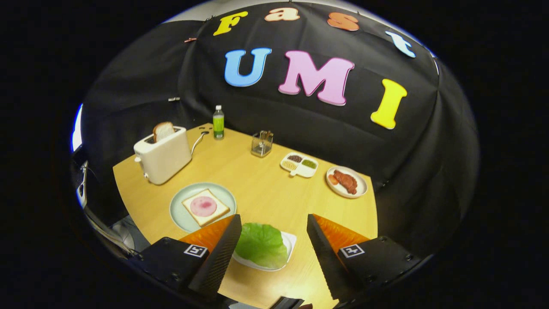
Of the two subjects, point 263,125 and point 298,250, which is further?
point 263,125

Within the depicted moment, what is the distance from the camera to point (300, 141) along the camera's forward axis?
0.760 metres

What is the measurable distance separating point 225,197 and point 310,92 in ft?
2.077

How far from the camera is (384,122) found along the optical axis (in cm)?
54.2

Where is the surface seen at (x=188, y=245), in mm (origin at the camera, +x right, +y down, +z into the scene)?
(-60, 65, 62)

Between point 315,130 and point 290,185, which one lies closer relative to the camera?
point 290,185

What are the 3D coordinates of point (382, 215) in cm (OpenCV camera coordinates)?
(68.5, 41.6, 66.6)

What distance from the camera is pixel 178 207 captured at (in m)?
0.311

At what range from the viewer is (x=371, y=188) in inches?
19.29

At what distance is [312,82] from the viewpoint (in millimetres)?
568

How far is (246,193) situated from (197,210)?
17.2 centimetres

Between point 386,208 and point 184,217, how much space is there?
40.77 inches

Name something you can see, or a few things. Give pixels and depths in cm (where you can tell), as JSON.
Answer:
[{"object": "clear holder", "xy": [262, 143]}, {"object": "table", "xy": [257, 189], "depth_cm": 45.9}, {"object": "small bottle", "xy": [218, 122], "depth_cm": 67.1}, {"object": "white tray", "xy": [290, 243], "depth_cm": 28.0}, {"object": "white divided dish", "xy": [299, 165], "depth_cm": 58.3}, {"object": "white toaster", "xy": [164, 158], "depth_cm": 36.0}]

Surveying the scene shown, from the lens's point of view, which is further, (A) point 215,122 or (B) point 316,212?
(A) point 215,122

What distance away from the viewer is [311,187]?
489 mm

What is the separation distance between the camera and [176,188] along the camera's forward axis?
386 mm

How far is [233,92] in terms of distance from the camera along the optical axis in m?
0.744

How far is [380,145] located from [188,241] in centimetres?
82.8
